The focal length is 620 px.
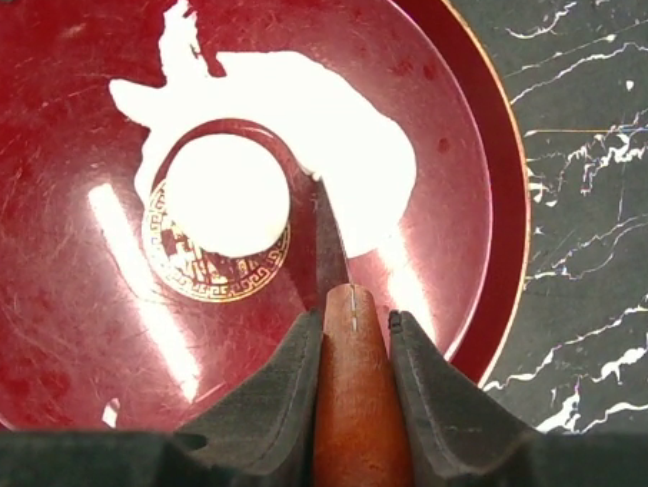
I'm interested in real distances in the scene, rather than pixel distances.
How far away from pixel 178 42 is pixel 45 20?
57mm

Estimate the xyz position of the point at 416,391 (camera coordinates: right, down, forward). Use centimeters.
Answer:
(1.4, 2.2, 9.3)

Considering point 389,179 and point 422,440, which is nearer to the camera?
point 422,440

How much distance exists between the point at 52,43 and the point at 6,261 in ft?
0.34

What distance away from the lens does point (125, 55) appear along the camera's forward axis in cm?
28.9

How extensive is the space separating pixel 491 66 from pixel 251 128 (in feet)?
0.39

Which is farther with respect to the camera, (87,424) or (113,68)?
(87,424)

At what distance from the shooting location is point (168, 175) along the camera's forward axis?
0.30m

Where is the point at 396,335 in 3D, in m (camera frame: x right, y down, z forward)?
(0.014, 0.018, 0.121)

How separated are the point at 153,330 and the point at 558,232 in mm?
216

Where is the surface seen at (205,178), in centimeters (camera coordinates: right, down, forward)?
(-5.6, -3.1, 30.1)

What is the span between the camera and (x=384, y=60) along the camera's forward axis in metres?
0.30

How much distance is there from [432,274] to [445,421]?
242 mm

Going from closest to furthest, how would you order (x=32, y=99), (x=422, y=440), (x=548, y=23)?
(x=422, y=440)
(x=32, y=99)
(x=548, y=23)

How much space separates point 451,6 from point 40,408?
275 mm

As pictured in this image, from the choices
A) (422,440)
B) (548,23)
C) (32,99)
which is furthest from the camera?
(548,23)

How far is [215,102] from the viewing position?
0.30 metres

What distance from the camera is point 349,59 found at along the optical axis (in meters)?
0.30

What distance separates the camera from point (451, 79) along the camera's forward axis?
304 mm

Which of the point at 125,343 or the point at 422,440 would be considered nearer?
the point at 422,440

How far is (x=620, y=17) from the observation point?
312 millimetres

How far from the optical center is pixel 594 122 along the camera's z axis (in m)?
0.32

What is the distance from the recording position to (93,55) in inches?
11.33
